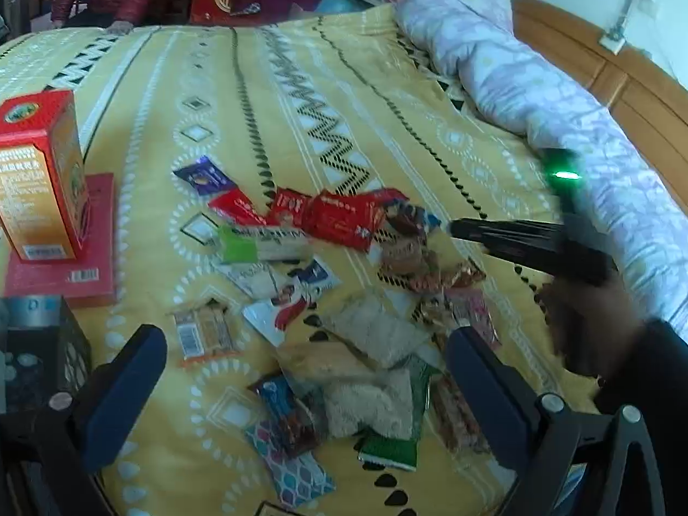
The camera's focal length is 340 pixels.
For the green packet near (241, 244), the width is 3.5 centimetres.
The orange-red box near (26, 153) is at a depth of 17.0 centimetres.
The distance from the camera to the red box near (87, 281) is 25.6 centimetres.
